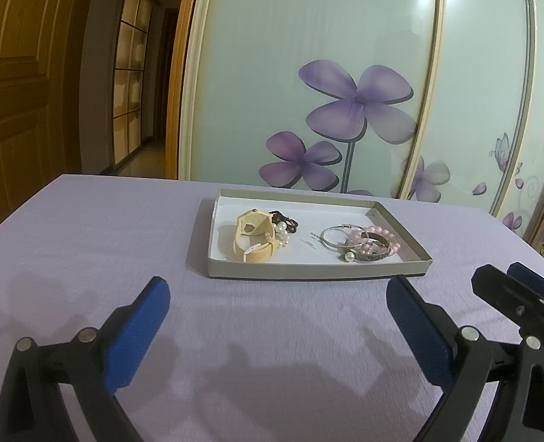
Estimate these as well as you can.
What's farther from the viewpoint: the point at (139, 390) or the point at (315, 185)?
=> Between the point at (139, 390) and the point at (315, 185), the more distant from the lens is the point at (315, 185).
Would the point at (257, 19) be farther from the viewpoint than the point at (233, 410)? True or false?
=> True
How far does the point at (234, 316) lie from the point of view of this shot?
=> The point at (234, 316) sits 0.239 m from the camera.
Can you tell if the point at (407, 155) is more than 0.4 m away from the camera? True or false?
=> True
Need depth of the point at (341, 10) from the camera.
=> Looking through the camera, the point at (341, 10) is about 0.603 m away.
